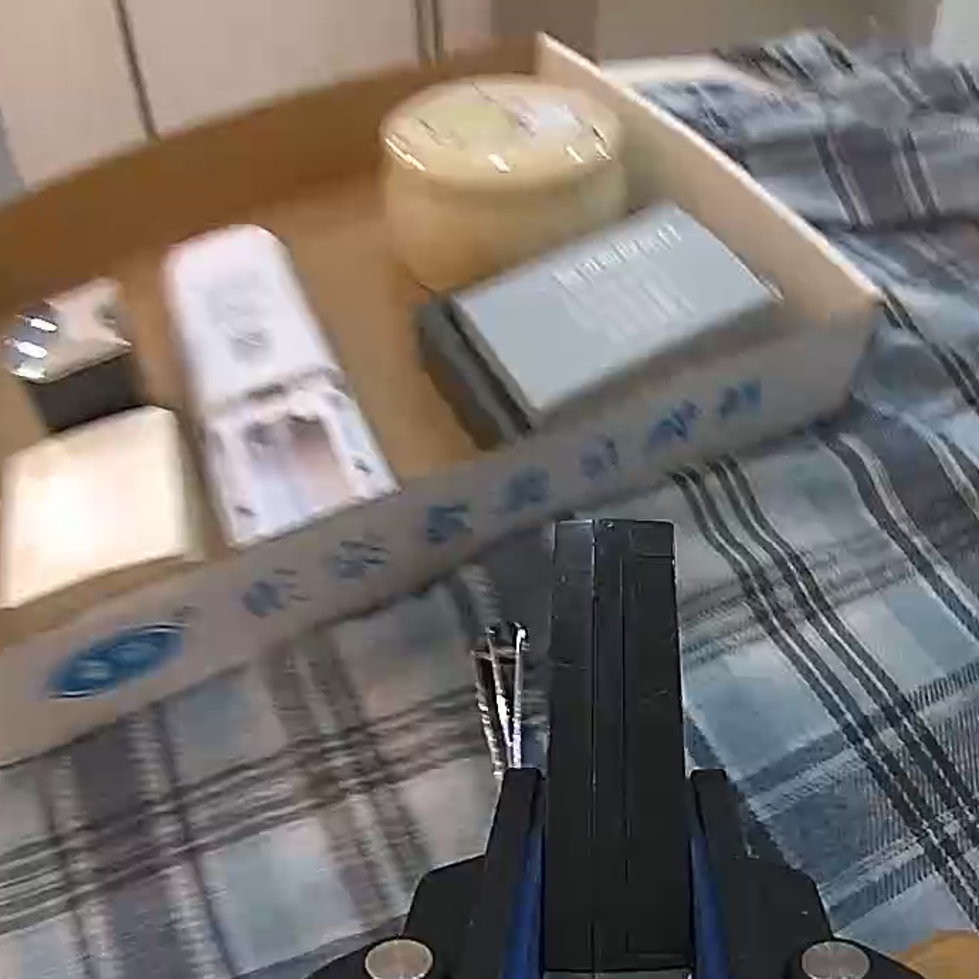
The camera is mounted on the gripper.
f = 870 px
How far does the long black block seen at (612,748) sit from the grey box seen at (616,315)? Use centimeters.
Around 12.0 centimeters.
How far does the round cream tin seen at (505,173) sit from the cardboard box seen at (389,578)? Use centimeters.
Around 11.5 centimeters.
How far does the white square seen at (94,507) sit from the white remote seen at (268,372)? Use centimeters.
Around 5.8 centimeters.
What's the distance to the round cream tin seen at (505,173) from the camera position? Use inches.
The round cream tin seen at (505,173) sits about 8.5 inches away.
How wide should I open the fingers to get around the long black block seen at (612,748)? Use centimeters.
About 1.7 centimeters across.
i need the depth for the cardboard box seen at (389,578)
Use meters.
It's roughly 0.177 meters from the lens.
